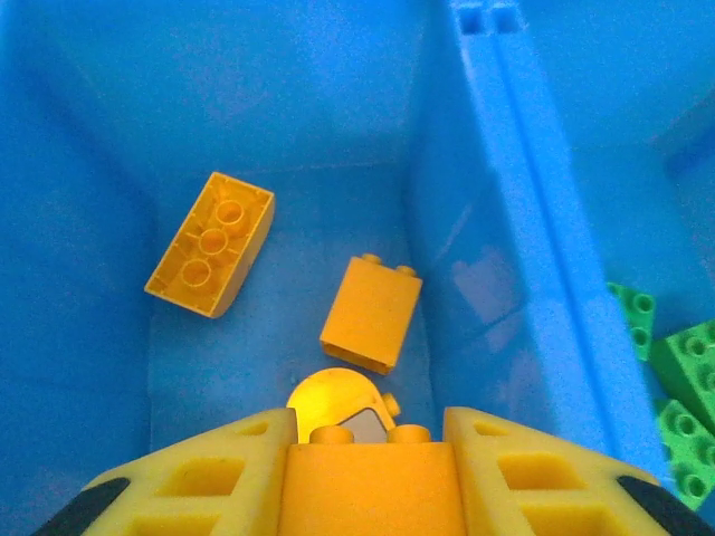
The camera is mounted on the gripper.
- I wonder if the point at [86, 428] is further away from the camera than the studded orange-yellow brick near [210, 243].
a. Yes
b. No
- b
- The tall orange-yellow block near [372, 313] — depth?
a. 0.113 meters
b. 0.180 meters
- b
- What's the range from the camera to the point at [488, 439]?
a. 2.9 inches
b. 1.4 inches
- a
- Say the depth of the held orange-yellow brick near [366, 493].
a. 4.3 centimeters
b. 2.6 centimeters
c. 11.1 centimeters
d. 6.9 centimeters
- d
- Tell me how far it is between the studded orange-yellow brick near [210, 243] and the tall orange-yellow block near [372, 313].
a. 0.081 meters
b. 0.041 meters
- a
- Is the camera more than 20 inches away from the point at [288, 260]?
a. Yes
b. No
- b
